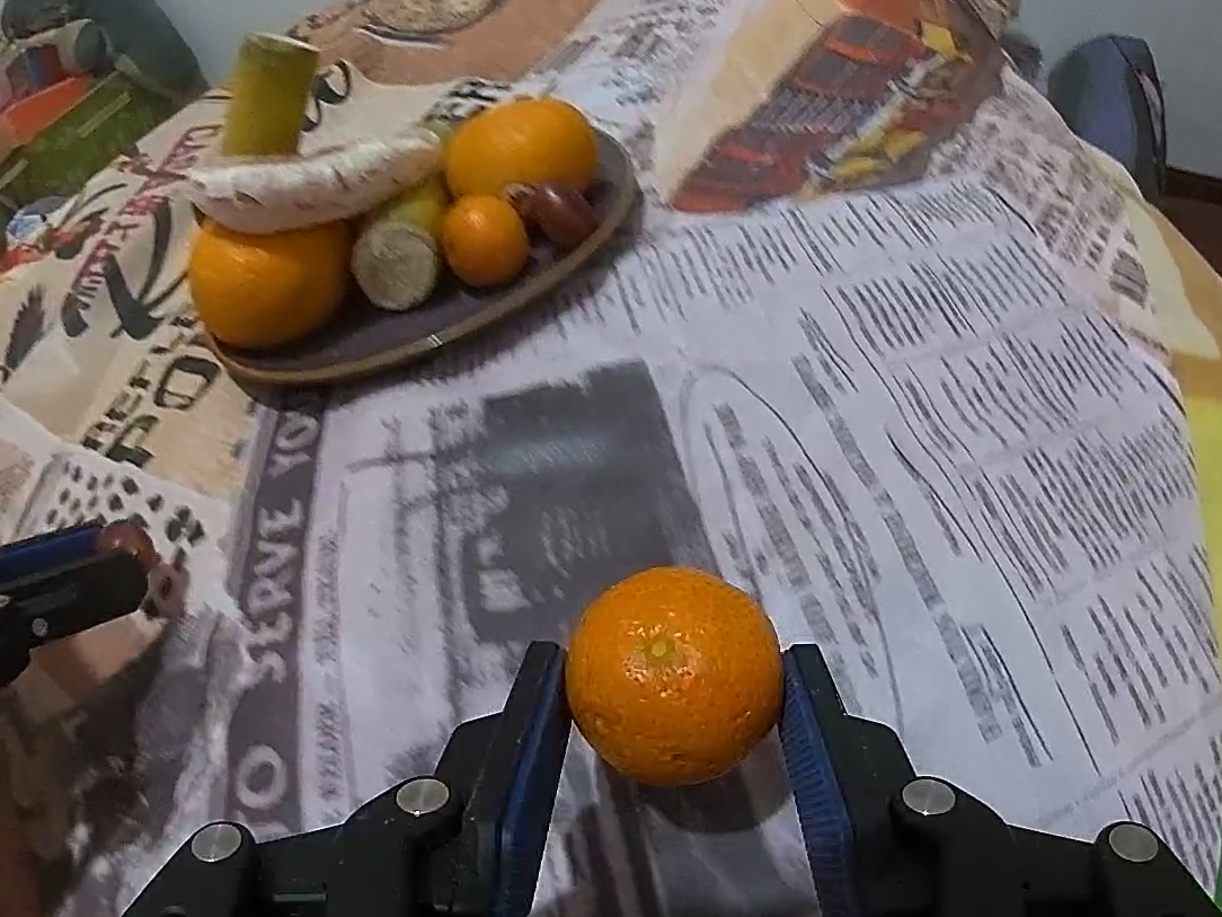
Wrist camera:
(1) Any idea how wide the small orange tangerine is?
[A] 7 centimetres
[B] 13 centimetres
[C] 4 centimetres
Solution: [C] 4 centimetres
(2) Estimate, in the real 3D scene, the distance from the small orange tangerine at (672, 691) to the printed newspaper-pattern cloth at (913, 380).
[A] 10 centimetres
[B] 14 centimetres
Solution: [B] 14 centimetres
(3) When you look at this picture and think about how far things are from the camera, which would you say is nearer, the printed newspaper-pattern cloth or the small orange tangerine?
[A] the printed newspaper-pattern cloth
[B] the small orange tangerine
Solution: [B] the small orange tangerine
